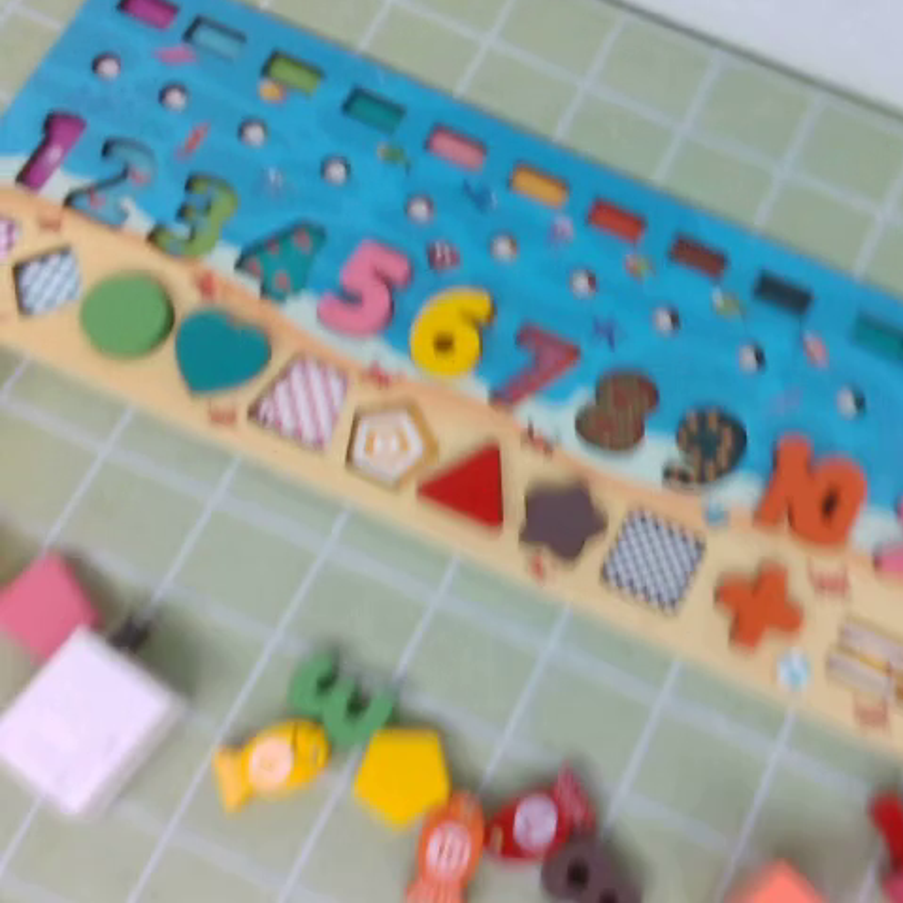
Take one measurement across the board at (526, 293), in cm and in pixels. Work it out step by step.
True size ≈ 18.8 cm
Edge pixels: (421, 531), (586, 161)
Apparent size = √((586 − 421)² + (531 − 161)²) = 405 px
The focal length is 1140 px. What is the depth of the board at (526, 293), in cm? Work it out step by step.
Depth = focal length × true size ÷ apparent size = 1140 × 18.8 ÷ 405 = 52.9 cm
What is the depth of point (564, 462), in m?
0.481
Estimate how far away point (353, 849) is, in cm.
43.7
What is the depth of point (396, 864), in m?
0.436
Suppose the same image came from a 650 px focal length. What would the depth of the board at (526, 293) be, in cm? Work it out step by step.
Depth = focal length × true size ÷ apparent size = 650 × 18.8 ÷ 405 = 30.2 cm
